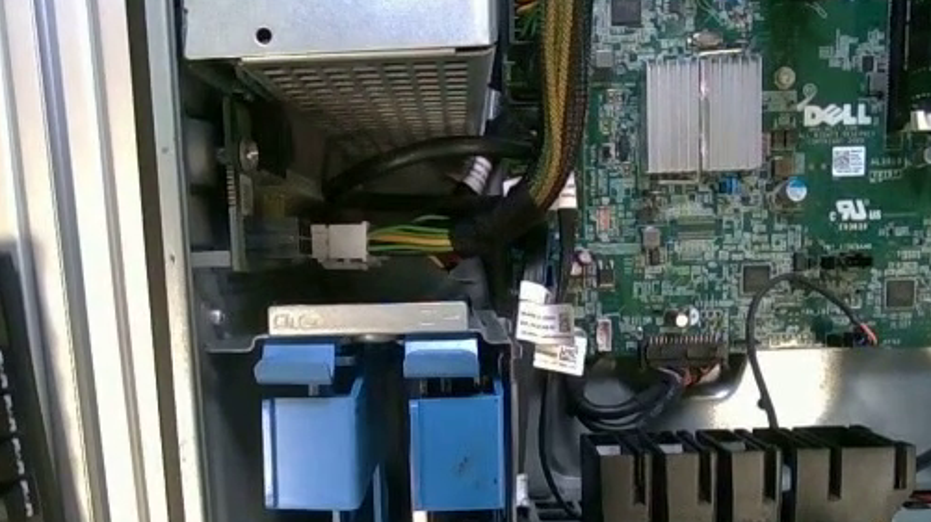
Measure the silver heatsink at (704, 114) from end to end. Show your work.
Actual span ~ 4.4 cm
Endpoints: (645, 116), (760, 113)
Apparent span = sqrt((760 - 645)**2 + (116 - 113)**2) = 115 px
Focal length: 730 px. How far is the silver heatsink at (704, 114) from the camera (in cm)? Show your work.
Depth = focal length * actual span / apparent span = 730 * 4.4 / 115 = 27.9 cm
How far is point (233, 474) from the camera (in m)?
0.175
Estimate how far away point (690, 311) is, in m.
0.299
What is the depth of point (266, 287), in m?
0.197
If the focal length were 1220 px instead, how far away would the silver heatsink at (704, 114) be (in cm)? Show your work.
Depth = focal length * actual span / apparent span = 1220 * 4.4 / 115 = 46.7 cm
